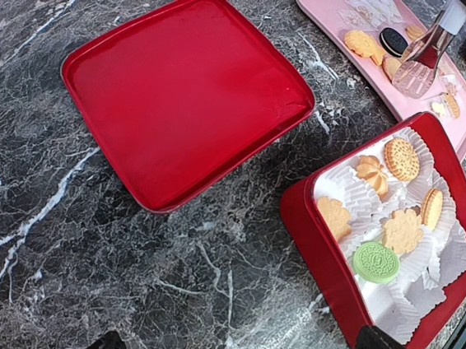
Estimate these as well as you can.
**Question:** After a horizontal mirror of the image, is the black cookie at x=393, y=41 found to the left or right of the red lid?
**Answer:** left

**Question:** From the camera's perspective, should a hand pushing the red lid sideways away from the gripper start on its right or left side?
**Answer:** right

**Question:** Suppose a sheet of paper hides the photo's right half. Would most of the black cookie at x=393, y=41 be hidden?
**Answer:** yes

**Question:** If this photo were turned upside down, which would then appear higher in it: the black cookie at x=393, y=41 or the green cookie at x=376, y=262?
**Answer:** the green cookie

